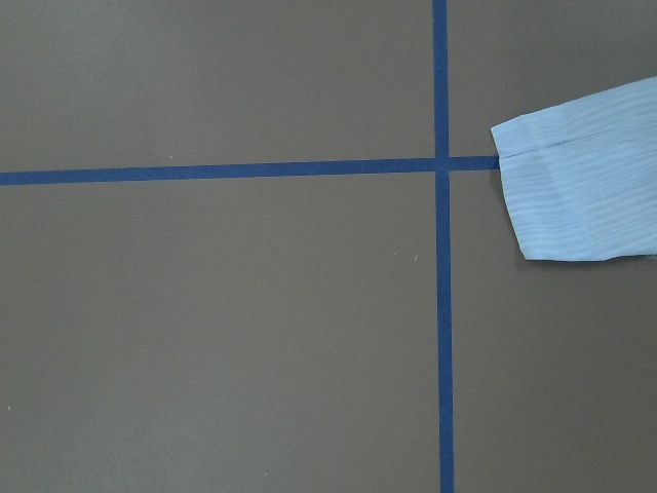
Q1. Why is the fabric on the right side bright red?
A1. It isn't red; it's pale blue.

Q2. Work out how far point (229, 420) is from the camera's viewpoint. In m, please.
A2. 0.365

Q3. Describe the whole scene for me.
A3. A flat, grey-brown surface is seen from above, with two straight strips crossing on it at roughly a right angle. A piece of ribbed cloth lies at the right and runs out of the frame. The rest of the surface is mostly bare, with a few tiny specks.

Q4. For this image, determine the depth of the cuff @ (585, 174). In m, please.
A4. 0.335

Q5. How far into the scene is point (525, 399), counting from the camera? In m, please.
A5. 0.346

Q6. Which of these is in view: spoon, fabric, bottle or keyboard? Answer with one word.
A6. Fabric

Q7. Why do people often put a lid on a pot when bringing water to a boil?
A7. The lid traps heat, so the water boils sooner.

Q8. How far from the cuff @ (585, 174) is point (525, 399)? In m, please.
A8. 0.166

